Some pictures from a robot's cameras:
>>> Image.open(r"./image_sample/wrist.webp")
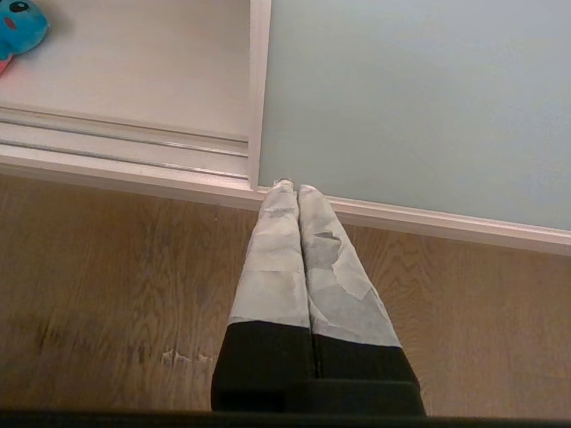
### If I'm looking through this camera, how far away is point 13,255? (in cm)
64.4

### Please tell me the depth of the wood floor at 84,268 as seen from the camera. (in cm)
65.2

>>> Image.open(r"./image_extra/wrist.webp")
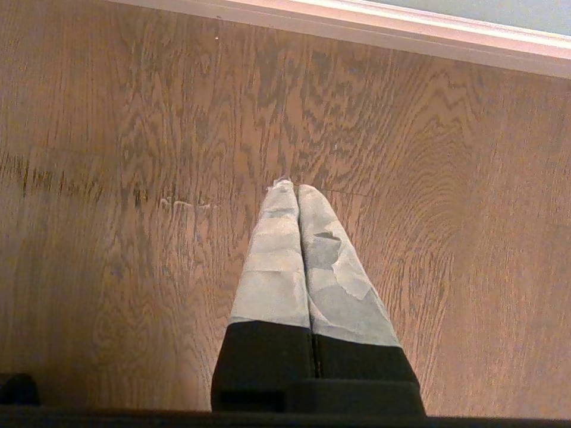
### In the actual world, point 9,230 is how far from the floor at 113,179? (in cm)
17.5

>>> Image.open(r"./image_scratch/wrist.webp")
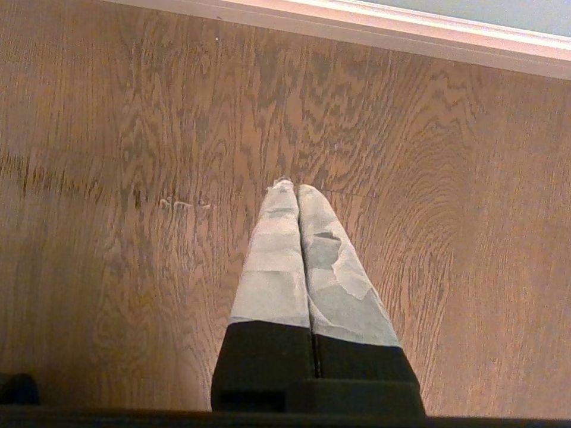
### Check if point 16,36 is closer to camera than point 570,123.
Yes

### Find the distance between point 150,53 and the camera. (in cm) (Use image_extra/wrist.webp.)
54.8

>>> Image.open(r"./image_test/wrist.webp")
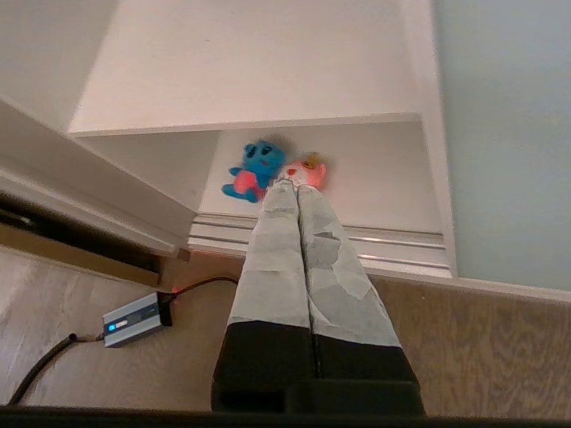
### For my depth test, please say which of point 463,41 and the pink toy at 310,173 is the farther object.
pink toy at 310,173

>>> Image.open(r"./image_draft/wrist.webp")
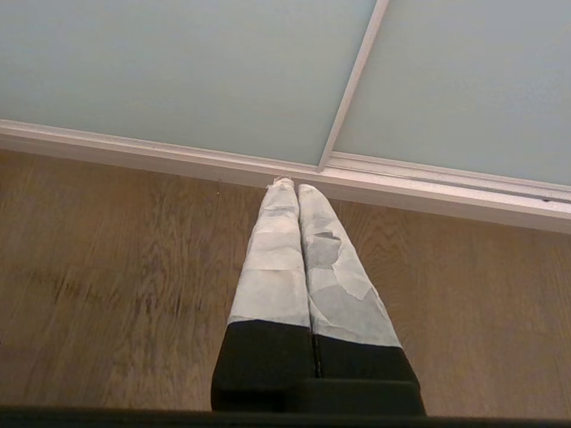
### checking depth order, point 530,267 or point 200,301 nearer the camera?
point 200,301

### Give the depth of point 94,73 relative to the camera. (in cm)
58.8

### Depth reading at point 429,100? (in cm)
57.5

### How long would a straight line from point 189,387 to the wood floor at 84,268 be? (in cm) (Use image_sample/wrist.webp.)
27.5

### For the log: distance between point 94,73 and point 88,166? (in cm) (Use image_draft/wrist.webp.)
25.9

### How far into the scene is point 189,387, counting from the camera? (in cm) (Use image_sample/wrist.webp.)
61.3

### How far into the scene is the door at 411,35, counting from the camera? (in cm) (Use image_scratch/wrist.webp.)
53.6

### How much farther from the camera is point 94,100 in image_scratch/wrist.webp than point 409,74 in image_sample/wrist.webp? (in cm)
18.5

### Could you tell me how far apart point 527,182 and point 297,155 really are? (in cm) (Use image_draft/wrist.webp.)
44.7

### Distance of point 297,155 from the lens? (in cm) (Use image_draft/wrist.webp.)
72.4

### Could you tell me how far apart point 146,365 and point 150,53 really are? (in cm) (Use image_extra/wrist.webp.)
46.7

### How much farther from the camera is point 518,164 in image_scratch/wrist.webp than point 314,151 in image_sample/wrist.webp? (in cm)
10.6

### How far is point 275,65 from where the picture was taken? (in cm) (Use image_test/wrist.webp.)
55.6

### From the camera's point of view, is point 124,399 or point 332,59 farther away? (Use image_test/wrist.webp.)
point 124,399

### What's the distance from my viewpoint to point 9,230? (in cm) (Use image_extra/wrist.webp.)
54.1

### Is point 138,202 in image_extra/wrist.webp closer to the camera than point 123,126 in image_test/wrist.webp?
Yes

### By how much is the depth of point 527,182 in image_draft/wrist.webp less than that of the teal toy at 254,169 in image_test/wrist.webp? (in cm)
22.6

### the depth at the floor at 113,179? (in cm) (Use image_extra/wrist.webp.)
55.3

